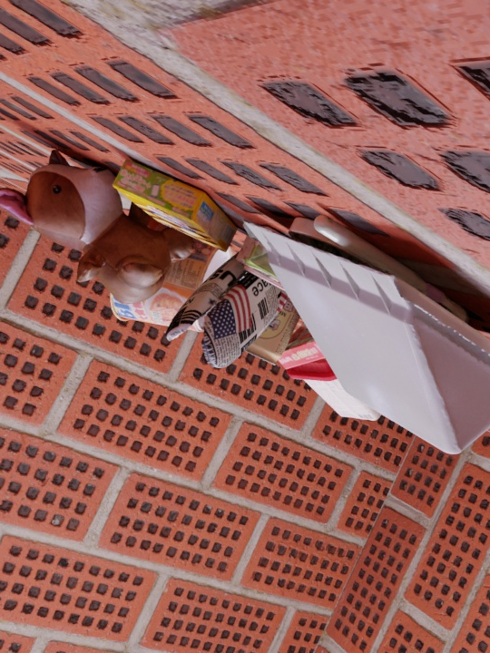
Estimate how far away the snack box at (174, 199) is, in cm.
83.1
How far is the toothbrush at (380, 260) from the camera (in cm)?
65.3
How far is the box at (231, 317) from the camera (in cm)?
84.7
